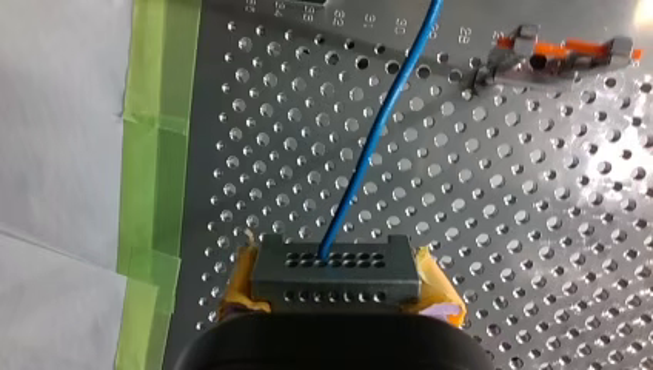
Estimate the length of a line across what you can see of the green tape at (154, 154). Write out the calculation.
Physical size ≈ 5.0 cm
Edge pixels: (120, 181), (183, 187)
Apparent size = √((183 - 120)² + (187 - 181)²) = 63 px
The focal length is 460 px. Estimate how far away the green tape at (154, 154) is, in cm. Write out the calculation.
Depth = focal length × physical size / apparent size = 460 × 5.0 / 63 = 36.5 cm
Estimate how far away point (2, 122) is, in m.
0.361
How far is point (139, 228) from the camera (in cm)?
35.4
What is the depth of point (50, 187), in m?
0.363
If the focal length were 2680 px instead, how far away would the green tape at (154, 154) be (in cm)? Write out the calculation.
Depth = focal length × physical size / apparent size = 2680 × 5.0 / 63 = 212.7 cm
